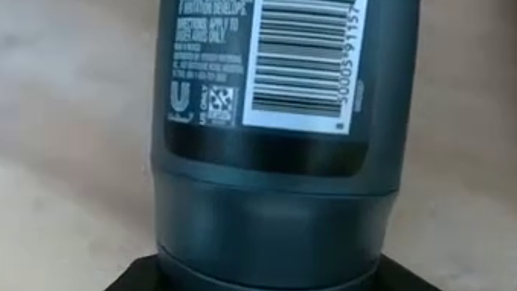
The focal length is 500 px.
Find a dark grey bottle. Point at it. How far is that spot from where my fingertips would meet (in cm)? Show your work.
Where the fingertips would meet: pixel (264, 269), depth ~ 11.0 cm
Dark grey bottle: pixel (270, 133), depth ~ 7.3 cm
Forward = object depth - fingertip depth = 7.3 - 11.0 = -3.7 cm
Right of the fingertips ~ -0.3 cm
Down from the fingertips ~ -2.6 cm
Distance = sqrt(forward**2 + right**2 + down**2) = sqrt((-3.7)**2 + (-0.3)**2 + (-2.6)**2) = 4.5 cm
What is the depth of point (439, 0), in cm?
10.8
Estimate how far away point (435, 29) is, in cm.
10.9
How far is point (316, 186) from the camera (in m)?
0.074
